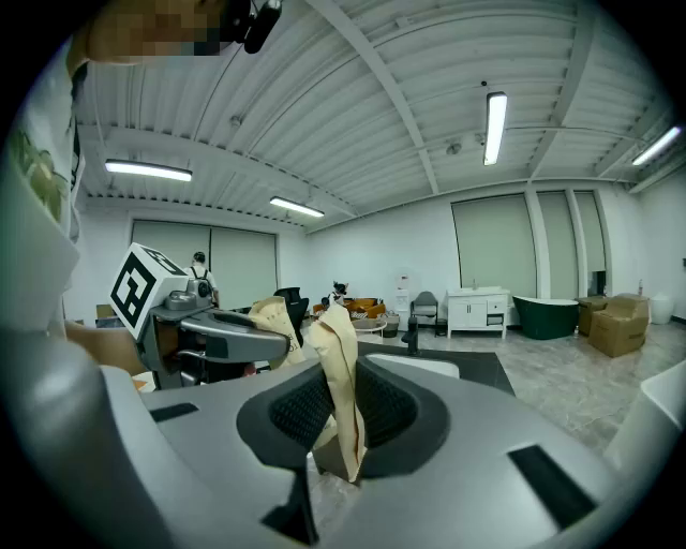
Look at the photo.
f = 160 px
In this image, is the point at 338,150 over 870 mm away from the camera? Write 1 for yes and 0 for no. 1
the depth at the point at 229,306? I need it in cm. About 354.9 cm.
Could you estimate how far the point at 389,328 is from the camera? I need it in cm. Maybe 309.1 cm.
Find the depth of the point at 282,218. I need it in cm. Roughly 434.2 cm from the viewpoint.
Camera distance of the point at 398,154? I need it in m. The depth is 2.106 m.
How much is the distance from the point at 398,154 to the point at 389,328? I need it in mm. Around 3079 mm.
